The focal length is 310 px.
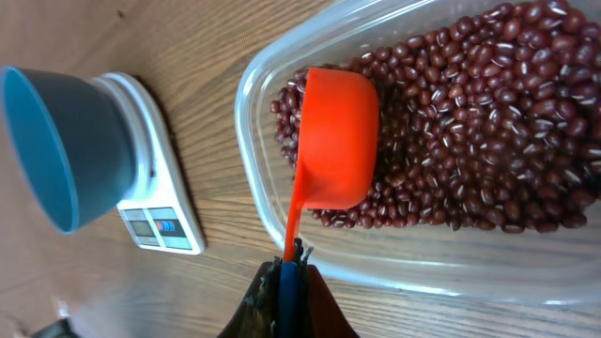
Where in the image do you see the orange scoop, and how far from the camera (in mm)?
(335, 140), 116 mm

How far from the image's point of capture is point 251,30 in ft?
0.765

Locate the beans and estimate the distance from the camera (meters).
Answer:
[469, 131], 0.139 meters

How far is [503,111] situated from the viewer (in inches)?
5.01

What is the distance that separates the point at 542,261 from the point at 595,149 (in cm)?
8.2

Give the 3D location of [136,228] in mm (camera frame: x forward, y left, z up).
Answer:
(409, 218, -82)

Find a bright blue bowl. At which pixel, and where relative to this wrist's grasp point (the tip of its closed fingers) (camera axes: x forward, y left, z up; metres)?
[58, 141], offset (0.149, 0.193, 0.056)

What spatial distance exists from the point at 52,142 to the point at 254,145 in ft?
1.120

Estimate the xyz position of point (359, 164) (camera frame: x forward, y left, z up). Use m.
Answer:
(0.119, -0.024, 0.001)

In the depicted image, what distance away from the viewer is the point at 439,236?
188 mm

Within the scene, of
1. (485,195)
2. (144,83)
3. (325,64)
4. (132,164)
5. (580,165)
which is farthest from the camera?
(144,83)

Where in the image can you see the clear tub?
(394, 272)

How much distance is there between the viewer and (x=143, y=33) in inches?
12.53

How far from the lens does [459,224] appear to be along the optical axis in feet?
0.464

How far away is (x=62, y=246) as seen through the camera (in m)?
0.755

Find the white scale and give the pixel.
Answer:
[161,221]

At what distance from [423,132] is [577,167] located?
6.0 centimetres

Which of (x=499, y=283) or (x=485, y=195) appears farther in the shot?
(x=499, y=283)

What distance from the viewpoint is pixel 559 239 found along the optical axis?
15.2cm

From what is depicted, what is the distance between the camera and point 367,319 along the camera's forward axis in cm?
23.8

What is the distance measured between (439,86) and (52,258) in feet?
3.564

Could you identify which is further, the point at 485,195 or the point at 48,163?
the point at 48,163
